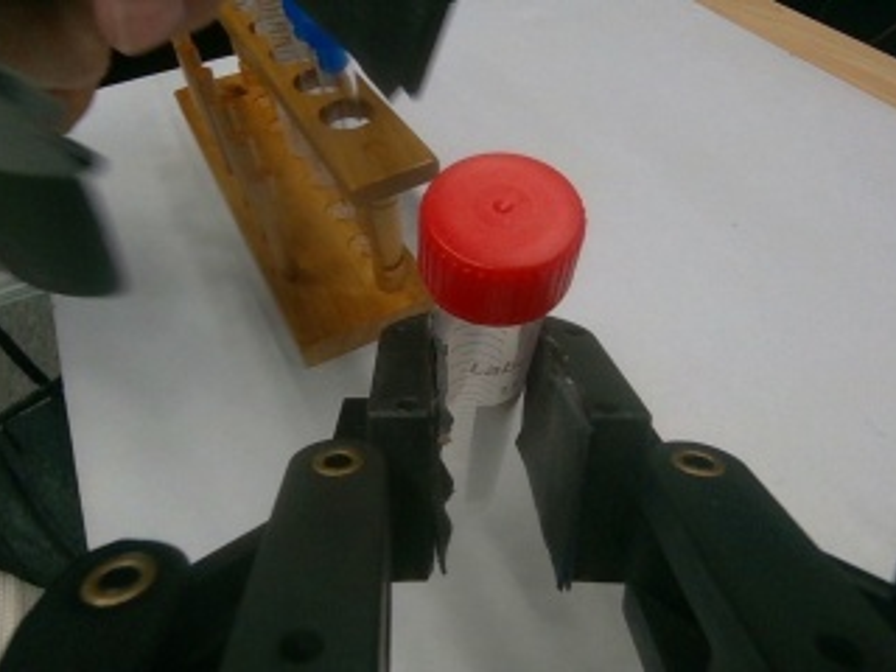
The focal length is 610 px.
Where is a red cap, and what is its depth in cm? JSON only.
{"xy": [502, 205], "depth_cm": 6.4}
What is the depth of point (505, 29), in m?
0.465
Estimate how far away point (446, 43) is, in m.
0.454
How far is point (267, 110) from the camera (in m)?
0.369
